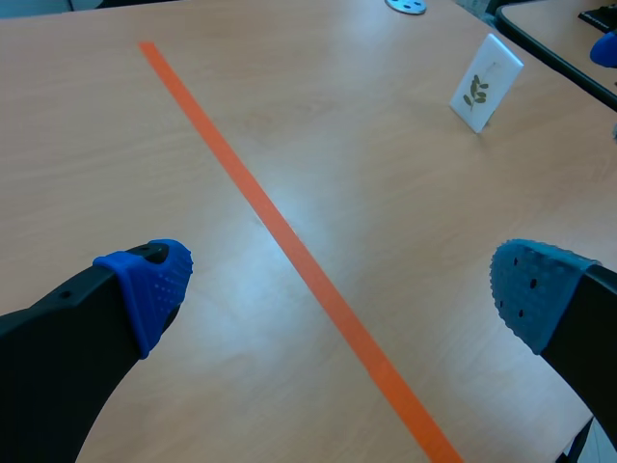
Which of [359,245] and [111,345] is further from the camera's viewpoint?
[359,245]

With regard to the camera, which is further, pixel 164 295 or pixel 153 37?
pixel 153 37

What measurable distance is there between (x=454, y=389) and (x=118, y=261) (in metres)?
0.275

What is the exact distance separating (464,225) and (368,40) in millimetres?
339

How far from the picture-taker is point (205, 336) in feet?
0.913

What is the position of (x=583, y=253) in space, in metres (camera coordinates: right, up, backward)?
(0.283, -0.014, -0.391)

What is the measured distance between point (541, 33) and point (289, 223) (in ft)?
2.202

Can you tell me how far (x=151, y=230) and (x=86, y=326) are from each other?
261mm

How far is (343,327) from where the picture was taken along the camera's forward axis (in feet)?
0.985

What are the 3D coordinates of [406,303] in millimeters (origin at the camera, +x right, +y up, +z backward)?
(81, -54, -322)

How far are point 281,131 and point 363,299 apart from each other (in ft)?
0.687

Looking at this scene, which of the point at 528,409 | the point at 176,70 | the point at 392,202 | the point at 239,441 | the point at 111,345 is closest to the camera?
the point at 111,345

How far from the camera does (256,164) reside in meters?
0.382

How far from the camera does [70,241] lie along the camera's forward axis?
302 millimetres

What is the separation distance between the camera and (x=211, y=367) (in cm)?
26.7

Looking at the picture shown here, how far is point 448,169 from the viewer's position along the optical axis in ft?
1.403

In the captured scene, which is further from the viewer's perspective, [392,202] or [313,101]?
[313,101]

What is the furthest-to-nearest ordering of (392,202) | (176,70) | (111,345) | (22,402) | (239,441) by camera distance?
(176,70) > (392,202) > (239,441) > (111,345) > (22,402)

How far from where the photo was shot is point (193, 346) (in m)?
0.273

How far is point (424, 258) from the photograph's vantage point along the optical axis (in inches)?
13.86

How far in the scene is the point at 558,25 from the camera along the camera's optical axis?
727 millimetres

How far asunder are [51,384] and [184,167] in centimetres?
32.0

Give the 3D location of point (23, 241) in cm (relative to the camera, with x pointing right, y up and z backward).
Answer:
(-22.7, -0.2, -29.5)
